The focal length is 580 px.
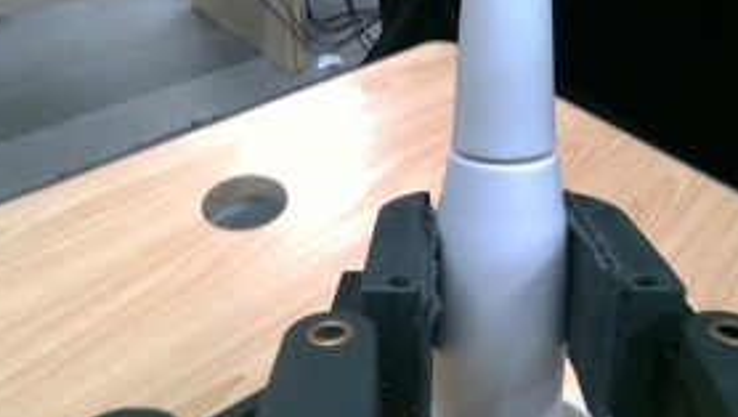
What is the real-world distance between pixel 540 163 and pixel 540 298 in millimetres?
22

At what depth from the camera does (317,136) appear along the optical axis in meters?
0.40

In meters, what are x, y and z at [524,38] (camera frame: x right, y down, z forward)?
(0.023, -0.025, 0.084)

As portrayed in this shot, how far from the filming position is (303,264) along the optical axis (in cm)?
31.3

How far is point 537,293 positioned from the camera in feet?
0.30

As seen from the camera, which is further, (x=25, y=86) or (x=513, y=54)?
(x=25, y=86)

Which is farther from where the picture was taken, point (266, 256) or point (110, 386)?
point (266, 256)

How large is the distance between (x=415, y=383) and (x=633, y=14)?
0.90 m

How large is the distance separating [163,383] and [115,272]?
7.7cm

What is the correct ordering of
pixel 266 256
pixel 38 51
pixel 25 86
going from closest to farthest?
pixel 266 256
pixel 25 86
pixel 38 51

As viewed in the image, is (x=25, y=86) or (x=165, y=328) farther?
(x=25, y=86)

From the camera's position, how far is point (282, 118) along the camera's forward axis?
1.369 ft

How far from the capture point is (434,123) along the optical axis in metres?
0.41

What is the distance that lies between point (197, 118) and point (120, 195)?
44.60 inches

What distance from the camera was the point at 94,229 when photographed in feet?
1.10

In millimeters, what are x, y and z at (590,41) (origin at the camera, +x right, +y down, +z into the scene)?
(361, -273, 900)

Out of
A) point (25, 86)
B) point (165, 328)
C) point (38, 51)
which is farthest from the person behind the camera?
point (38, 51)

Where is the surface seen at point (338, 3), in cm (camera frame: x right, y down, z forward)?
(-9.3, -65.3, 185.5)

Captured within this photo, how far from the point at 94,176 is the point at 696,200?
0.38 metres

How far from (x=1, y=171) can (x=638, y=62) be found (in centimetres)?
126.6

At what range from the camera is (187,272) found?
0.31 metres

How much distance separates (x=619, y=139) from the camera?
1.311ft

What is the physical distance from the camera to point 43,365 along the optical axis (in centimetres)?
27.1
